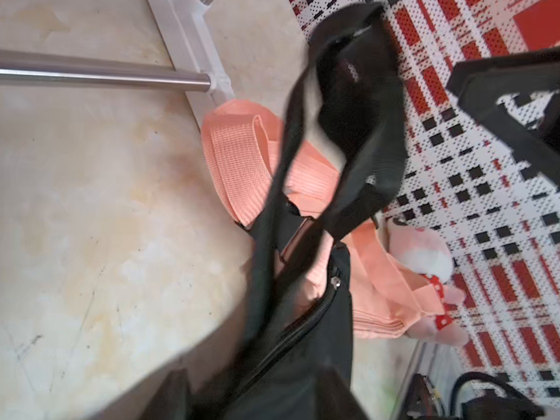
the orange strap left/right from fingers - right 17.6cm
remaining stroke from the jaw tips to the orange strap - 24.8cm
